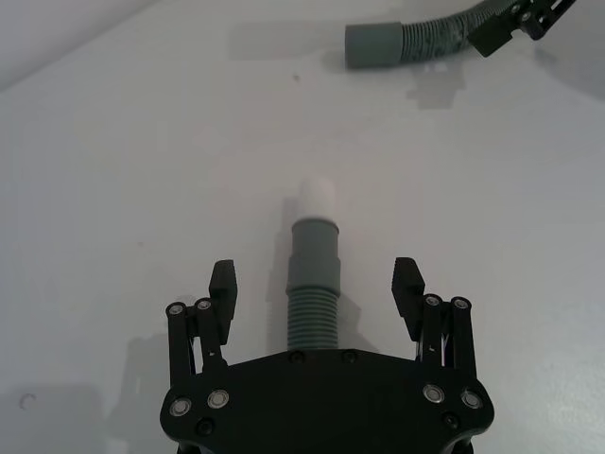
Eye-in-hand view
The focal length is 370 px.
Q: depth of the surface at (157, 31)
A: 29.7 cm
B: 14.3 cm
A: A
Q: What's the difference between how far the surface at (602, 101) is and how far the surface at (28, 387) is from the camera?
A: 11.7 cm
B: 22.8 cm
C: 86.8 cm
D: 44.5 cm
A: A
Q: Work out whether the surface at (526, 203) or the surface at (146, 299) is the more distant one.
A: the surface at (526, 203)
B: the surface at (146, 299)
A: A
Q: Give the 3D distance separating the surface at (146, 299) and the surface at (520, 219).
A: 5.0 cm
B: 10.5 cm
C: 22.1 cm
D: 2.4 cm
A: C
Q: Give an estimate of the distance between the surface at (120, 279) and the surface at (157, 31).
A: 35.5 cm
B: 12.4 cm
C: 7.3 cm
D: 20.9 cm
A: D
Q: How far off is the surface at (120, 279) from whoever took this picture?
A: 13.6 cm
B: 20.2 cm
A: B
